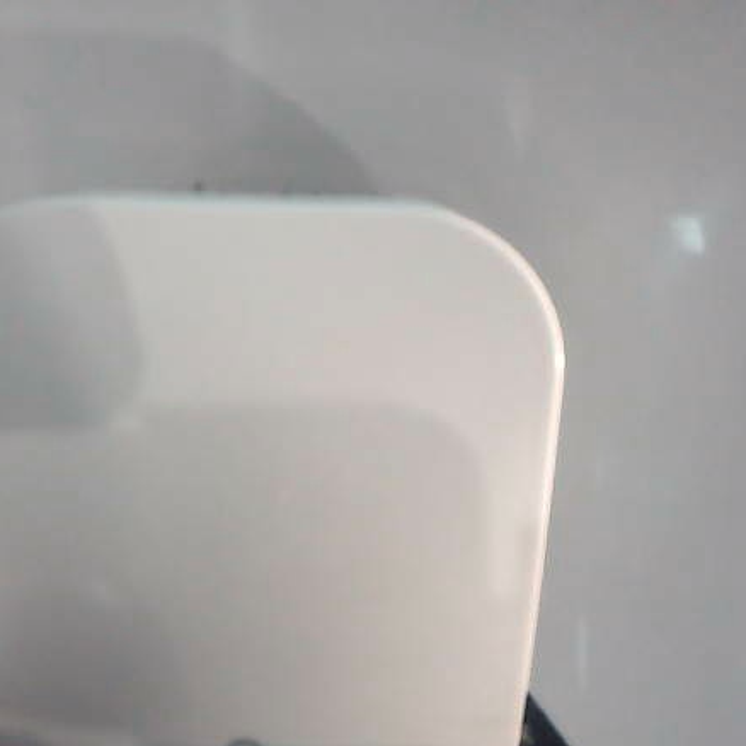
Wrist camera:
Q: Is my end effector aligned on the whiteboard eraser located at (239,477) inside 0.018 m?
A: Nope
